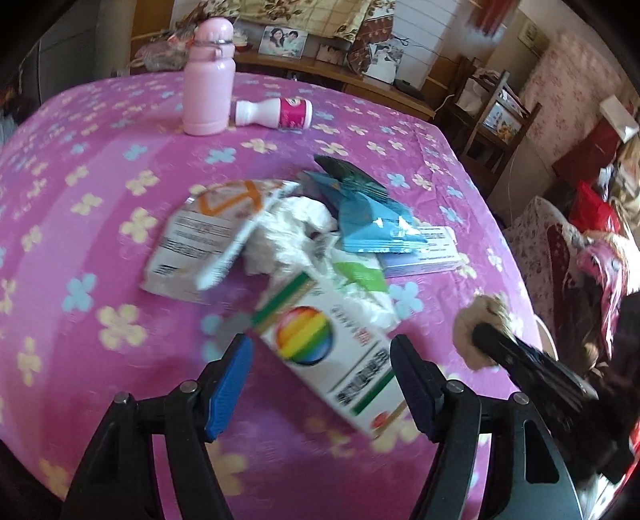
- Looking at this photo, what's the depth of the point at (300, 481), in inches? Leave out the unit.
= 4.4
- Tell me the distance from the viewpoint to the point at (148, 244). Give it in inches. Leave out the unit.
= 6.6
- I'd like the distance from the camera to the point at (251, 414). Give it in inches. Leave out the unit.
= 5.1
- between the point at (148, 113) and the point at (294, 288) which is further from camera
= point at (148, 113)
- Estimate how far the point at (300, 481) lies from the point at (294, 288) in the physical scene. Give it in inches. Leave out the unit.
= 4.9
